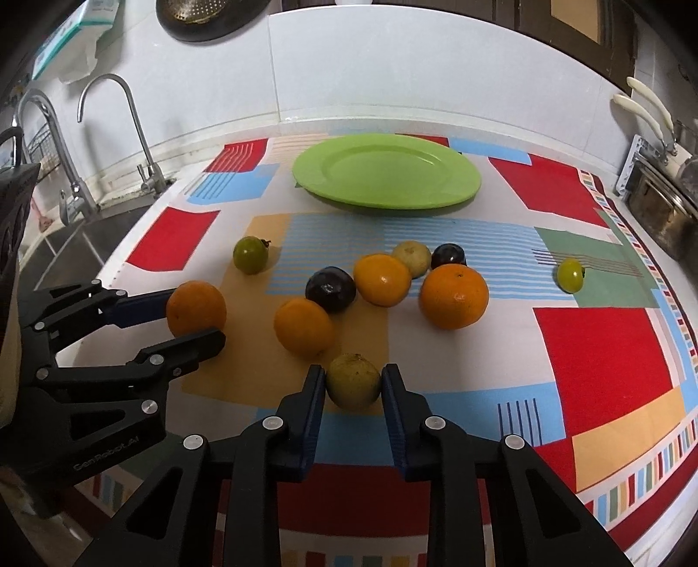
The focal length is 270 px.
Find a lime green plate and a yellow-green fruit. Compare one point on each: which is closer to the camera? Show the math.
Lime green plate: pixel (367, 170), depth ≈ 29.5 cm
Yellow-green fruit: pixel (352, 377), depth ≈ 11.0 cm
Compare the depths: 11.0 < 29.5
Closer to the camera: yellow-green fruit
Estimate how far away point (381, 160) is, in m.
0.313
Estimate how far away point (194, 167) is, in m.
0.383
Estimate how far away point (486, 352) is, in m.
0.151
